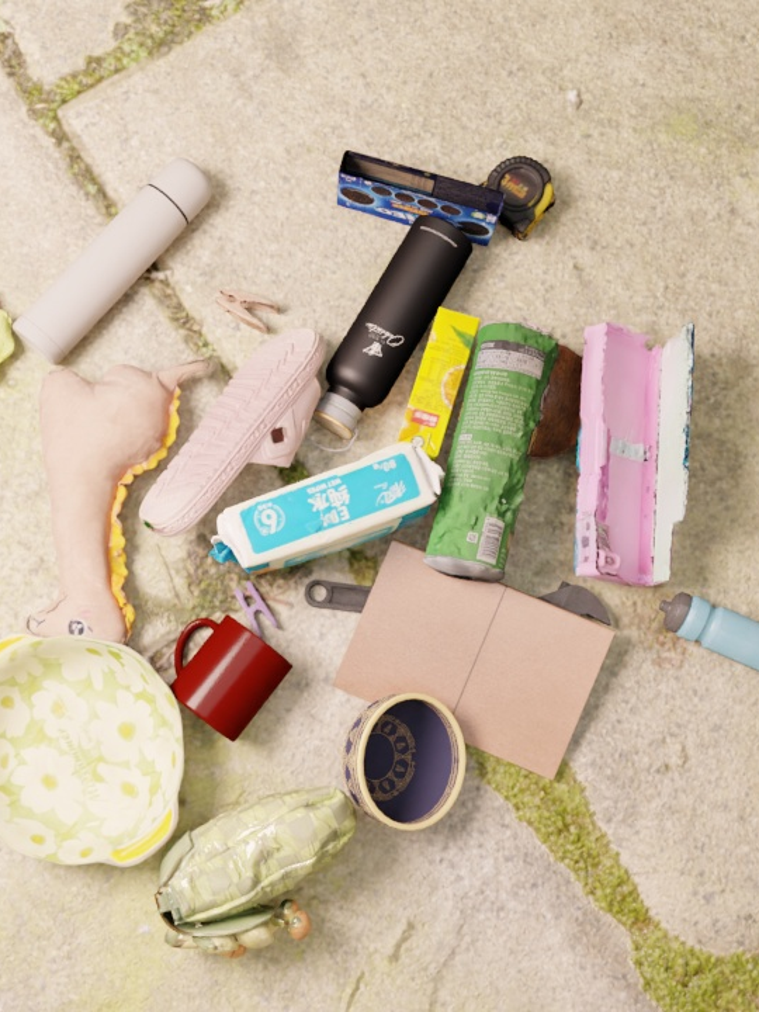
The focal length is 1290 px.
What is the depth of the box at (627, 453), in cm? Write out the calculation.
Edges: (638, 333), (627, 584)
Physical span ≈ 21.9 cm
Span in the image = √((638 - 627)² + (584 - 333)²) = 251 px
Distance = focal length · physical span / span in the image = 1290 · 21.9 / 251 = 112.6 cm
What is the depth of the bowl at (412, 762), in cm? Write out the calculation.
Edges: (408, 693), (408, 831)
Physical span ≈ 11.8 cm
Span in the image = 831 - 693 = 138 px
Distance = focal length · physical span / span in the image = 1290 · 11.8 / 138 = 110.3 cm
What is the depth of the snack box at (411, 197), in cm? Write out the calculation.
Edges: (338, 176), (499, 220)
Physical span ≈ 15.2 cm
Span in the image = √((499 - 338)² + (220 - 176)²) = 167 px
Distance = focal length · physical span / span in the image = 1290 · 15.2 / 167 = 117.4 cm
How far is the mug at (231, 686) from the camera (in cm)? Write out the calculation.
Edges: (178, 637), (264, 703)
Physical span ≈ 9.4 cm
Span in the image = √((264 - 178)² + (703 - 637)²) = 108 px
Distance = focal length · physical span / span in the image = 1290 · 9.4 / 108 = 112.3 cm
